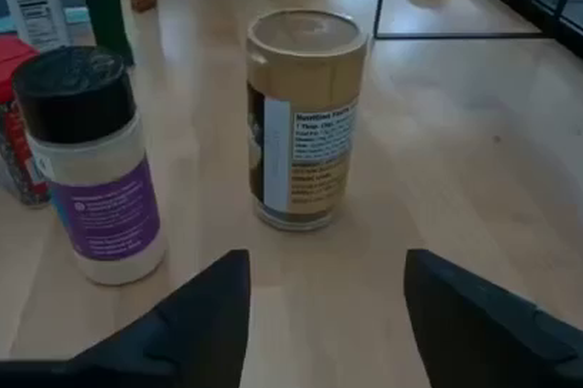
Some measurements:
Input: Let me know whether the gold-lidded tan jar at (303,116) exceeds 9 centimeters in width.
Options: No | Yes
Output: No
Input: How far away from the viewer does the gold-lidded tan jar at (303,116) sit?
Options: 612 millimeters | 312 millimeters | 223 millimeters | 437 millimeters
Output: 223 millimeters
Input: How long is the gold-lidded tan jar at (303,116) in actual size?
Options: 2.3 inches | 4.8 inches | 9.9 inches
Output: 4.8 inches
